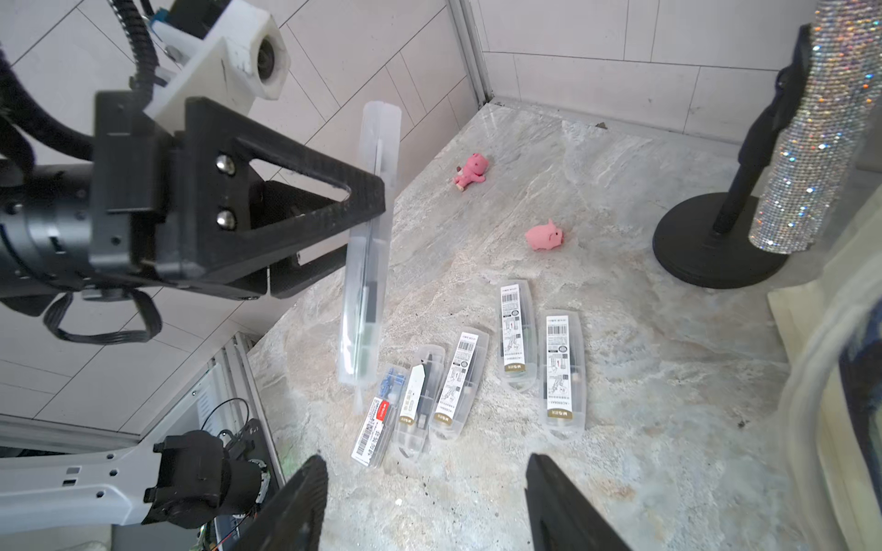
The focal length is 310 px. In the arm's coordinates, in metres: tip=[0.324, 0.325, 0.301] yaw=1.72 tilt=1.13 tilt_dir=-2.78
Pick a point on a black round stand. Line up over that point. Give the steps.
Black round stand: pixel (709, 259)
Spot straight below the gripper: (546, 509)
Error right in the image ≈ 0.213 m
Error up in the image ≈ 0.205 m
Image right, in the arm's axes = (cos(yaw), sin(yaw)) = (cos(1.72), sin(1.72)) = (-0.149, 0.989)
Image up, in the arm's axes = (-sin(yaw), cos(yaw)) = (-0.989, -0.149)
Move = error right × image right + error up × image up = 0.213 × (-0.149, 0.989) + 0.205 × (-0.989, -0.149) = (-0.234, 0.180) m
Goal = tip + move = (0.324, 0.325) + (-0.234, 0.180) = (0.090, 0.505) m
Length of the move = √((-0.234)² + 0.180²) = 0.295 m
Lined up before moving (within 0.02 m)? 0.295 ≥ 0.02, so no
